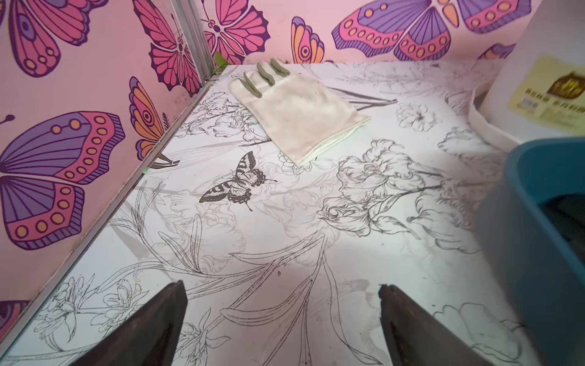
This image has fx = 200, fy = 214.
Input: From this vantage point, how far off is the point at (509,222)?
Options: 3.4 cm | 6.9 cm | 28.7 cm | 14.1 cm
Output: 14.1 cm
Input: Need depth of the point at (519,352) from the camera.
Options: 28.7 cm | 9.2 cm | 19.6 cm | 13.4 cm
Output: 13.4 cm
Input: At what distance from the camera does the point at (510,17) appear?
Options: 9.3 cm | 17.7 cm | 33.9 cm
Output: 33.9 cm
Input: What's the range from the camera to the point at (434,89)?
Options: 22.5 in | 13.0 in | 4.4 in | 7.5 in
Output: 13.0 in
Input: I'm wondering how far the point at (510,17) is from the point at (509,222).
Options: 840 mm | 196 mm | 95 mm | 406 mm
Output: 406 mm
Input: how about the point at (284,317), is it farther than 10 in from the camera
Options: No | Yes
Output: No
